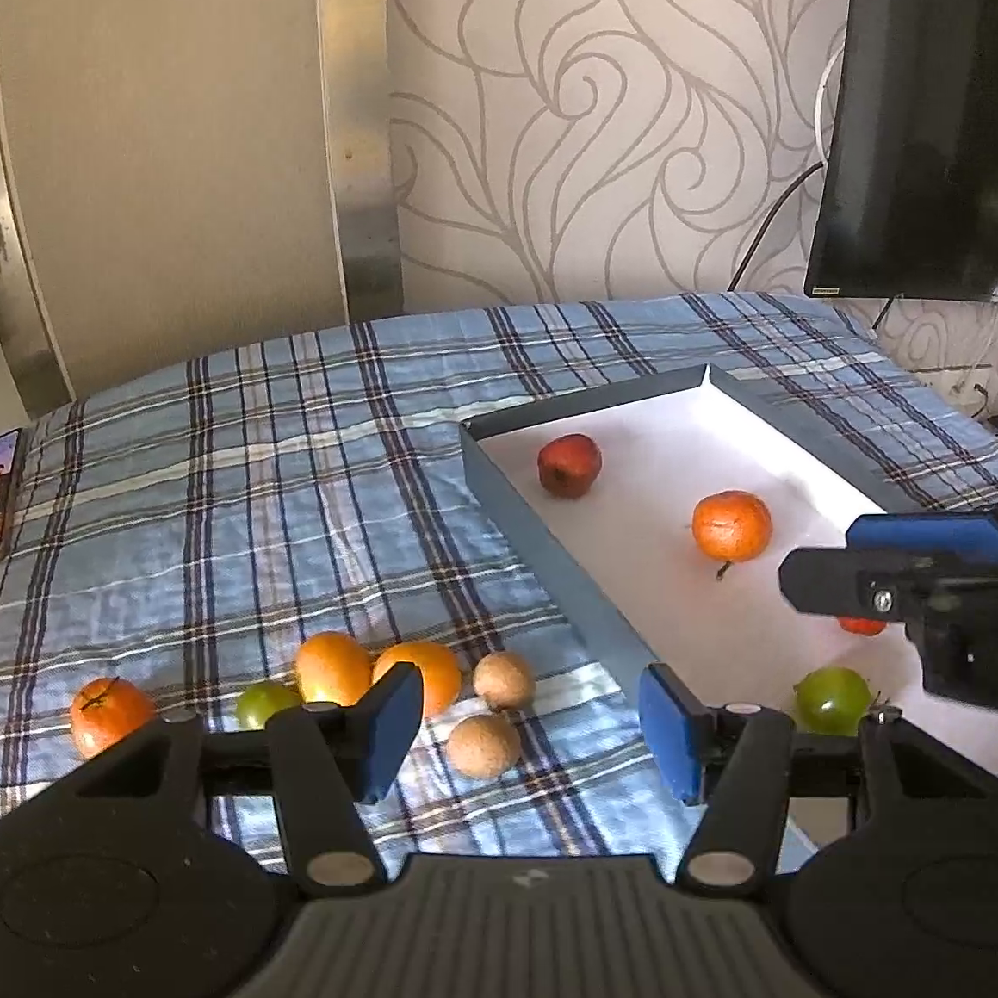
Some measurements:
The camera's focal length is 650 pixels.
Would you need to add to the green fruit near <833, 696>'s x-coordinate to reach the centre's x? Format: JSON
Answer:
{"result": "no"}
Which side of the frame, right or left, would you cut away to lose the green fruit near <833, 696> while keeping the small brown fruit near <483, 742>? Format: JSON
Answer:
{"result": "right"}
